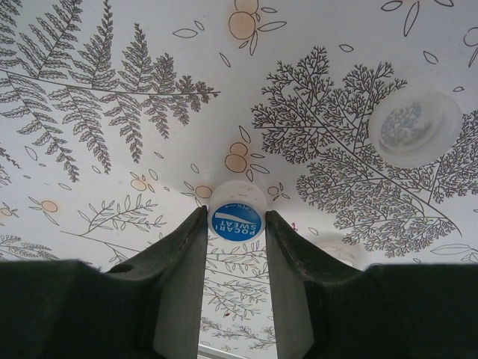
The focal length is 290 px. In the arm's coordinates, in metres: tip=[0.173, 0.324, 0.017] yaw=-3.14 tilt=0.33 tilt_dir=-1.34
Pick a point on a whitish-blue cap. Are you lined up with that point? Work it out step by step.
Whitish-blue cap: pixel (237, 215)
Where the gripper would land: (237, 216)
Gap right in the picture ≈ 0.001 m
Gap up in the picture ≈ 0.007 m
Picture right, in the arm's axes = (cos(yaw), sin(yaw)) = (cos(-3.14), sin(-3.14)) = (-1.000, -0.002)
Picture up, in the arm's axes = (-sin(yaw), cos(yaw)) = (0.002, -1.000)
Move = gap right × picture right + gap up × picture up = 0.001 × (-1.000, -0.002) + 0.007 × (0.002, -1.000) = (-0.001, -0.007) m
New position = tip + move = (0.173, 0.324) + (-0.001, -0.007) = (0.172, 0.317) m
Distance to move = √((-0.001)² + (-0.007)²) = 0.007 m
Lined up (within 0.02 m)? 0.007 < 0.02, so yes
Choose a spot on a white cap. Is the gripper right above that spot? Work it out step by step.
White cap: pixel (416, 129)
Where the gripper would land: (237, 216)
Gap right in the picture ≈ 0.078 m
Gap up in the picture ≈ 0.045 m
Picture right, in the arm's axes = (cos(yaw), sin(yaw)) = (cos(-3.14), sin(-3.14)) = (-1.000, -0.002)
Picture up, in the arm's axes = (-sin(yaw), cos(yaw)) = (0.002, -1.000)
Move = gap right × picture right + gap up × picture up = 0.078 × (-1.000, -0.002) + 0.045 × (0.002, -1.000) = (-0.078, -0.045) m
New position = tip + move = (0.173, 0.324) + (-0.078, -0.045) = (0.095, 0.279) m
Distance to move = √((-0.078)² + (-0.045)²) = 0.090 m
Lined up (within 0.02 m)? 0.090 ≥ 0.02, so no
